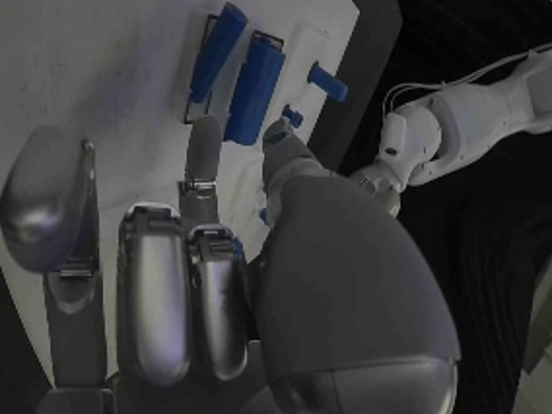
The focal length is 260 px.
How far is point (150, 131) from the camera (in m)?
0.155
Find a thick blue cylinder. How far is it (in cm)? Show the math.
Pixel: (232, 20)
Opposite edges: (190, 98), (238, 9)
Span in pixels = √((238 − 190)² + (98 − 9)²) = 101 px
Real span ≈ 5.0 cm
Depth = focal length × real span ÷ span in pixels = 260 × 5.0 ÷ 101 = 12.9 cm
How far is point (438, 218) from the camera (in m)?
0.930
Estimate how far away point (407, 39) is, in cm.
107.6
